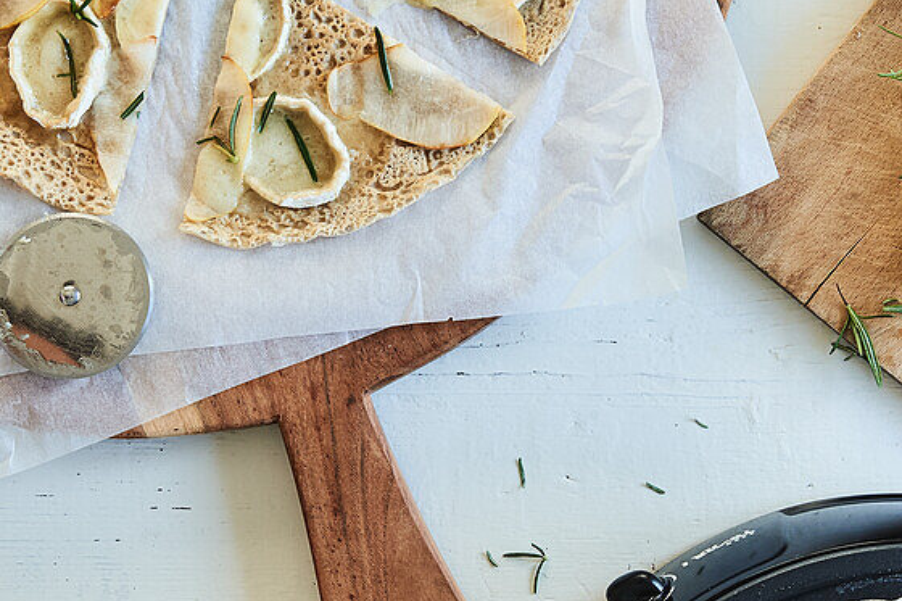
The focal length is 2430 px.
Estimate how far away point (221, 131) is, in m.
0.865
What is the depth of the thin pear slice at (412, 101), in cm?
87.2
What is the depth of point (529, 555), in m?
0.887
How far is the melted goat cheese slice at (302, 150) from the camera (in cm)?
87.1
